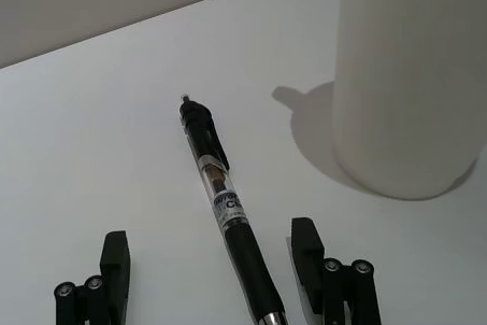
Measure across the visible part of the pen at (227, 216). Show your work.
True size: about 1.3 cm
Opposite edges: (216, 221), (244, 211)
Size in pixels = sqrt((244 - 216)^2 + (221 - 211)^2) = 30 px
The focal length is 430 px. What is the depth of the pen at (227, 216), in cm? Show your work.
Depth = focal length * true size / size in pixels = 430 * 1.3 / 30 = 18.6 cm
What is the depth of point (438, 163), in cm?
18.0
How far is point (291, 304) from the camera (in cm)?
16.9
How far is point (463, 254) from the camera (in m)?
0.181
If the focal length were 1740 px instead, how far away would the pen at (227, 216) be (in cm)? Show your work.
Depth = focal length * true size / size in pixels = 1740 * 1.3 / 30 = 75.4 cm
